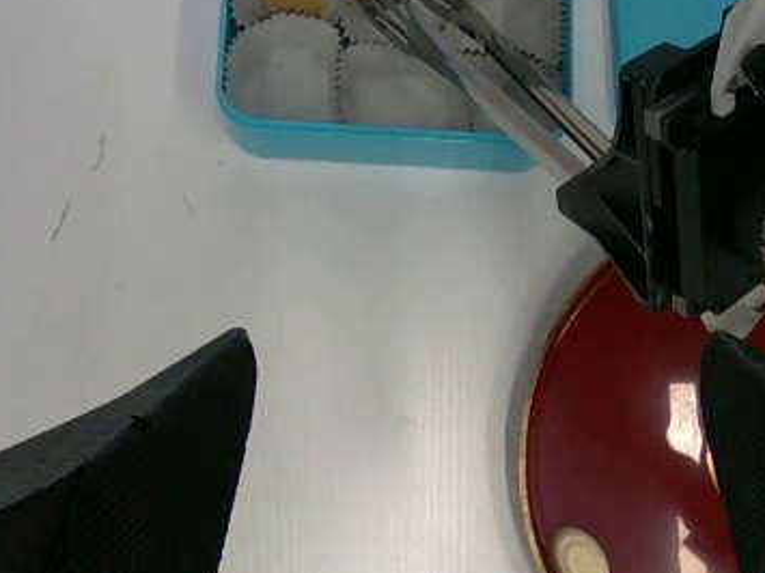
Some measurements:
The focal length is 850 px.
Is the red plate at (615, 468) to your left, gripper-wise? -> no
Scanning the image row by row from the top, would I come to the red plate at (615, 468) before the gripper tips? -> no
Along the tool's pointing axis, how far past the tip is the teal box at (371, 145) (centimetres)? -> 24.4
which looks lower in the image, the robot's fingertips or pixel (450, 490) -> pixel (450, 490)
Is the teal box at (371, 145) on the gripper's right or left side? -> left
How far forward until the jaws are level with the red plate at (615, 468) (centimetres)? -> 12.5
